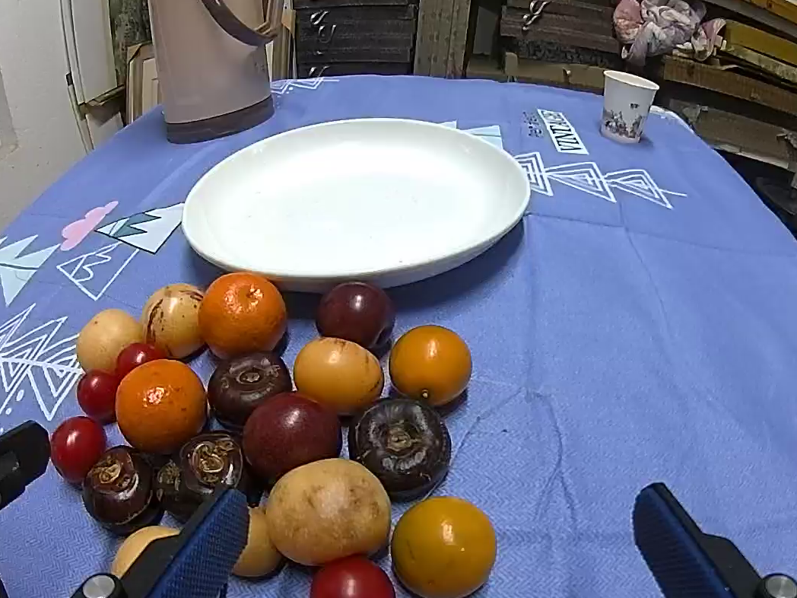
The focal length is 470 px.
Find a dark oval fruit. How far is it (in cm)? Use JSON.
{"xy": [401, 439], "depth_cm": 18.7}
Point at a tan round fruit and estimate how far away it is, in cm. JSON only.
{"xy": [325, 510], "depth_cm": 13.9}
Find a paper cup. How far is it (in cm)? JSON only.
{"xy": [626, 92], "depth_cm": 46.8}
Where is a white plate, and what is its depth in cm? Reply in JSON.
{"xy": [389, 201], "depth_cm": 35.0}
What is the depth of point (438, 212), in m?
0.34
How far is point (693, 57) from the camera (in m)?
1.05
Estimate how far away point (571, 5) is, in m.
1.09
